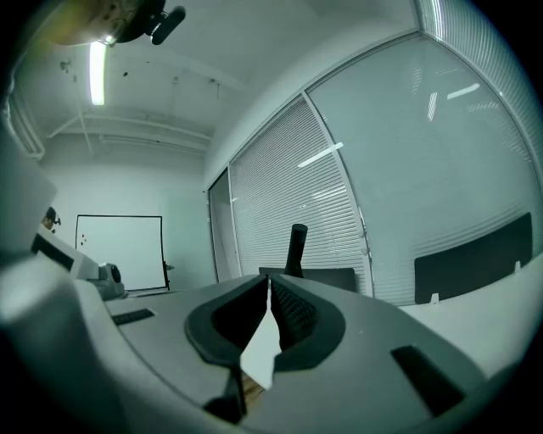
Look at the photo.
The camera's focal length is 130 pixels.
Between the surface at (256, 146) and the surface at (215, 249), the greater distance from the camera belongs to the surface at (215, 249).
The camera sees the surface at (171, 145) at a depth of 1.96 m.
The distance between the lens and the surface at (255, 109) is 1.26 m.
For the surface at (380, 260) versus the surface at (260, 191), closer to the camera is the surface at (380, 260).
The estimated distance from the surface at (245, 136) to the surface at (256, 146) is 0.26 m.
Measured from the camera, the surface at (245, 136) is 1.36 m away.
